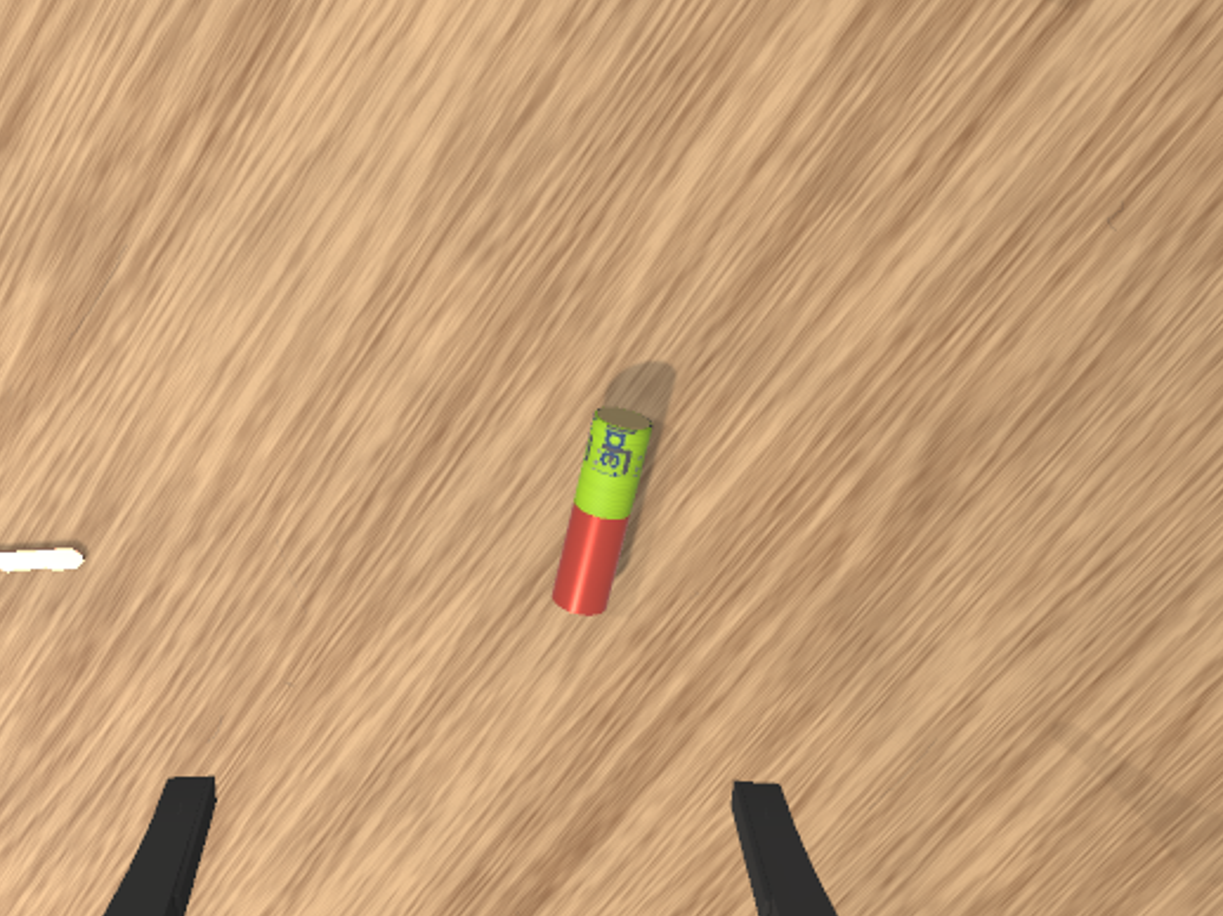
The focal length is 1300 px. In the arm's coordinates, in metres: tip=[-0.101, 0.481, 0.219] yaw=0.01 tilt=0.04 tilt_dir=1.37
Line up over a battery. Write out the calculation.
Battery: pixel (600, 511)
Spot straight below the gripper: (473, 265)
Offset right in the image ≈ 0.040 m
Offset up in the image ≈ -0.072 m
Image right, in the arm's axes = (cos(yaw), sin(yaw)) = (cos(0.01), sin(0.01)) = (1.000, 0.010)
Image up, in the arm's axes = (-sin(yaw), cos(yaw)) = (-0.010, 1.000)
Move = offset right × image right + offset up × image up = 0.040 × (1.000, 0.010) + (-0.072) × (-0.010, 1.000) = (0.041, -0.072) m
Goal = tip + move = (-0.101, 0.481) + (0.041, -0.072) = (-0.060, 0.409) m
Distance to move = √(0.041² + (-0.072)²) = 0.083 m
Already lined up (within 0.02 m)? 0.083 ≥ 0.02, so no
